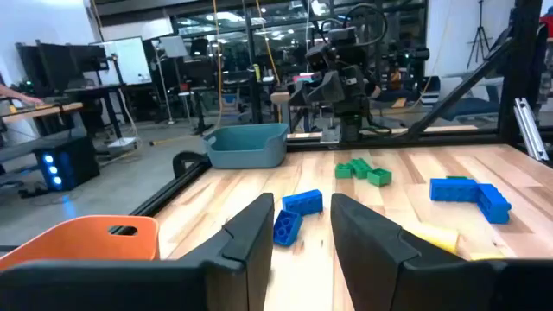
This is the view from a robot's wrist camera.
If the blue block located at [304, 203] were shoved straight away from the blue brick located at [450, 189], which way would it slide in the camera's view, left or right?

left

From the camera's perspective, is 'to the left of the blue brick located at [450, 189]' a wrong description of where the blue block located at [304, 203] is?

no

